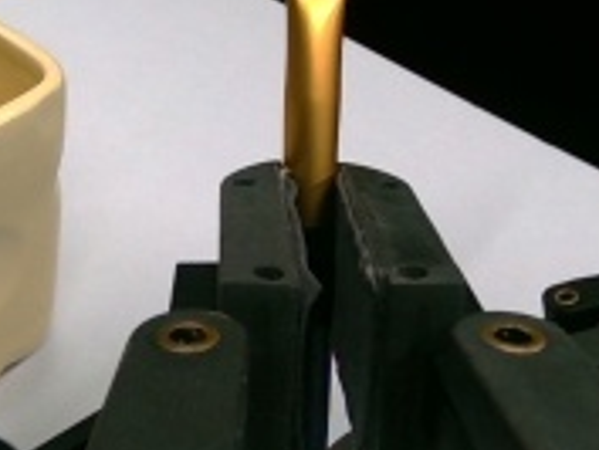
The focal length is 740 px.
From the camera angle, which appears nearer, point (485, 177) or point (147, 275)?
point (147, 275)

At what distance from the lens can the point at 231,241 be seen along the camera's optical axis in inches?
3.50

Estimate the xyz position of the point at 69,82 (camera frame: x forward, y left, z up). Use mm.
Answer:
(379, 121, 74)

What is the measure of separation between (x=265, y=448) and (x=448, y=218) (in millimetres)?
305

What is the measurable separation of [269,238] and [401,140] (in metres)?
0.336

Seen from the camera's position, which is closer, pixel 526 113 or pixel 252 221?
pixel 252 221

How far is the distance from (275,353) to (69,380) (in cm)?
19.0

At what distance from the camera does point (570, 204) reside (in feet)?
1.354

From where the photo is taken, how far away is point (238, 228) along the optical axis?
0.303 feet

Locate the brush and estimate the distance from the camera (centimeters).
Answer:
[313, 28], 9.9 centimeters

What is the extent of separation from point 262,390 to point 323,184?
3.5cm

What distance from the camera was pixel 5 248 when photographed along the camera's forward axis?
0.198m

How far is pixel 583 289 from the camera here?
0.163 metres

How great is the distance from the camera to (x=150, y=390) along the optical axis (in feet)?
0.214

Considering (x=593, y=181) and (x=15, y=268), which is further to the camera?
(x=593, y=181)

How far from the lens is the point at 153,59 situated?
41.6cm

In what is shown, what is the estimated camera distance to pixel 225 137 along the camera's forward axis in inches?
14.91

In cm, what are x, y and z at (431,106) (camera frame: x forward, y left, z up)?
(45.5, -8.0, 7.3)
